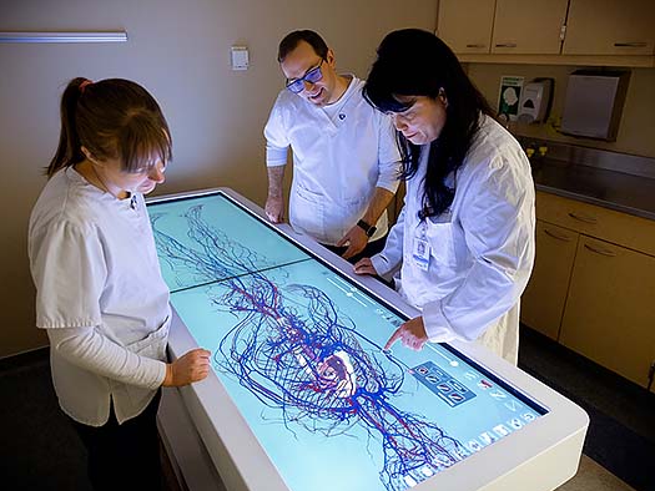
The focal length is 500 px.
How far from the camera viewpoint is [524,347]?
257 cm

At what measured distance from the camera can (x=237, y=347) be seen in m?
1.12

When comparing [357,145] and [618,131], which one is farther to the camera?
[618,131]

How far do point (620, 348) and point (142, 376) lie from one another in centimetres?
208

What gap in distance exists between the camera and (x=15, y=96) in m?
2.05

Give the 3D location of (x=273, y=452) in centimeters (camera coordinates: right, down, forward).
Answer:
(-9, 35, 84)

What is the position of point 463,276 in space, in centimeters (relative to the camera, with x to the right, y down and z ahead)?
(32, 7, 119)

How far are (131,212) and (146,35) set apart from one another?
5.28 feet

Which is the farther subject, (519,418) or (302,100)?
(302,100)

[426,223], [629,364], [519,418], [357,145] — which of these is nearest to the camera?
[519,418]

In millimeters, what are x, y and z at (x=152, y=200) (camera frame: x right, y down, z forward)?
(-727, -190, 2043)

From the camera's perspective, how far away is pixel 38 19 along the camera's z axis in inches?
79.3

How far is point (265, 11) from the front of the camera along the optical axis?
249cm

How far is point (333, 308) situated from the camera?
4.16 ft

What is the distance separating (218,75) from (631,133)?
81.3 inches

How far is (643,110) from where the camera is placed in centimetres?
243

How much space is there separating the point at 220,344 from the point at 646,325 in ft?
6.13

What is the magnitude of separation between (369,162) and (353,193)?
13cm

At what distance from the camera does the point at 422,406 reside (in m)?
0.96

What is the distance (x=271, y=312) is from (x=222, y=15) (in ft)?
5.76

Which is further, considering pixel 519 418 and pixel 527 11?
pixel 527 11

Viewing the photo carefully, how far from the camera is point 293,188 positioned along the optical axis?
1.99m

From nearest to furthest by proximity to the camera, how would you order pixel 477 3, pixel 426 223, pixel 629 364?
1. pixel 426 223
2. pixel 629 364
3. pixel 477 3
